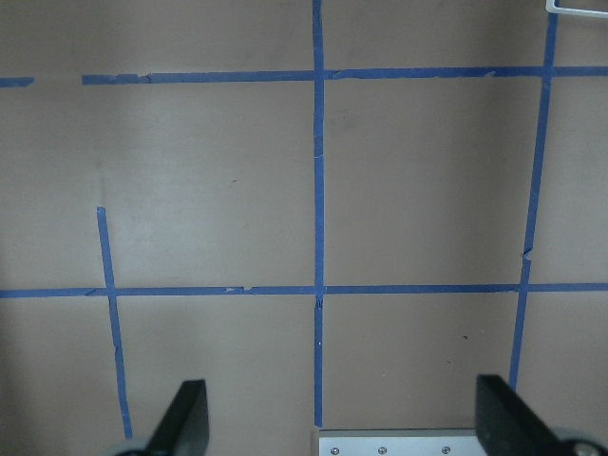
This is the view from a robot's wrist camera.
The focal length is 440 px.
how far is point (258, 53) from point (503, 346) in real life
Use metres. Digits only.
0.438

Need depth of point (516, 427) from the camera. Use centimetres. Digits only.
11.6

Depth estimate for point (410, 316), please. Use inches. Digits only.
20.6

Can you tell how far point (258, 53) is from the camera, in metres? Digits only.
0.457

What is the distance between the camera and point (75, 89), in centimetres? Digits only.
46.8

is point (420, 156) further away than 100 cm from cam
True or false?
false

